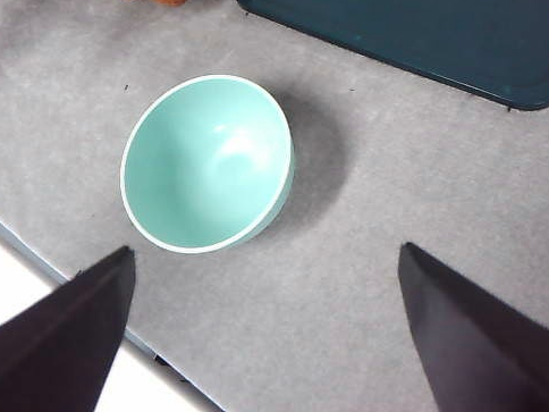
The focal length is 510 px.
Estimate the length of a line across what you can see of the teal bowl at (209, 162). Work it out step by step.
True size ≈ 11.3 cm
Opposite edges: (120, 164), (294, 164)
Size in pixels = 294 - 120 = 174 px
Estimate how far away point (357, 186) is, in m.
0.342
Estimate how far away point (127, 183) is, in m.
0.326
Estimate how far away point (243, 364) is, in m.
0.327
